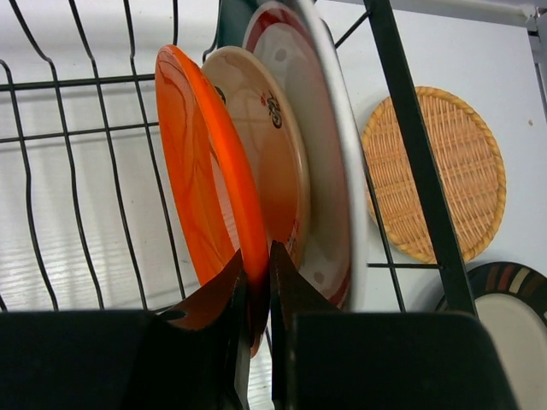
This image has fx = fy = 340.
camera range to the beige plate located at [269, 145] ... 6.0 inches
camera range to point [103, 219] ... 9.6 inches
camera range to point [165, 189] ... 10.3 inches
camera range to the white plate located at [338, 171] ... 4.7 inches
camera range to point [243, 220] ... 4.4 inches
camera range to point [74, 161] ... 9.6 inches
